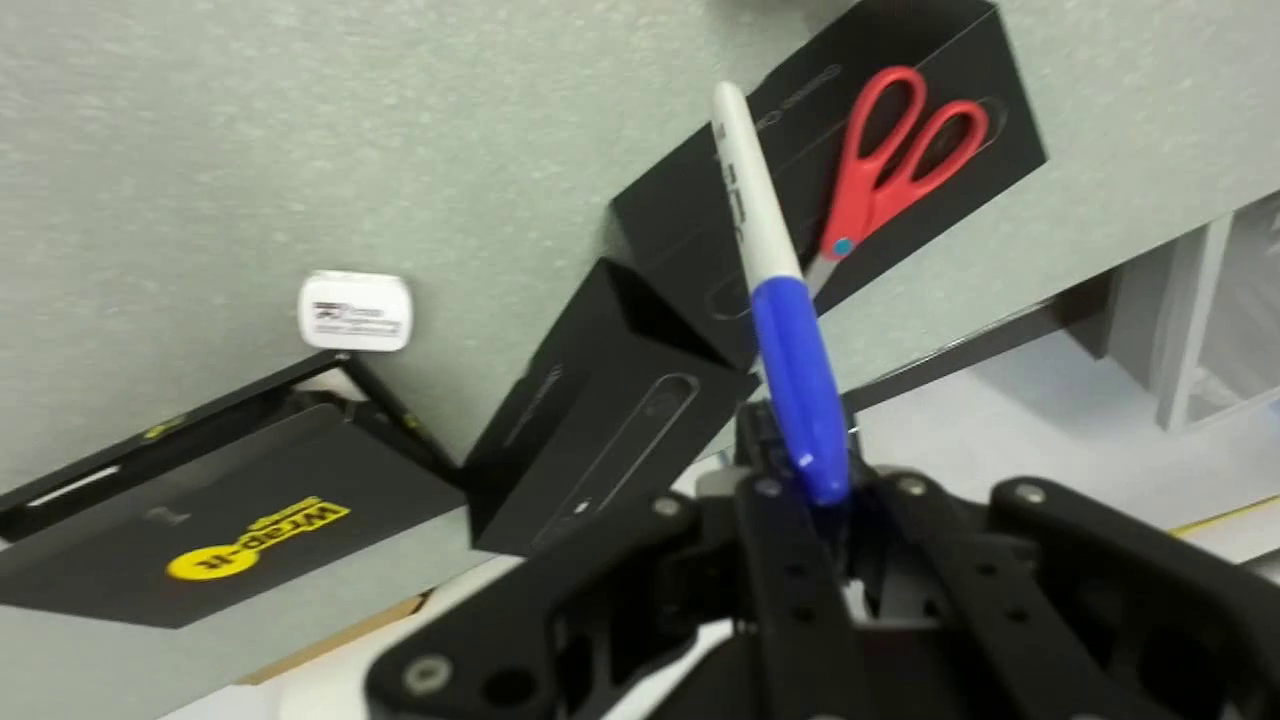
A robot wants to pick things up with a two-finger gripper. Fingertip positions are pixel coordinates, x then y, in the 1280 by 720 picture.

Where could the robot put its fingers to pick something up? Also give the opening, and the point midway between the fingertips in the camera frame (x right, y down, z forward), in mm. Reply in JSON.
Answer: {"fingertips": [[287, 312], [421, 303]], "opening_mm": 76, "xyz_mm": [-172, -33, 441]}

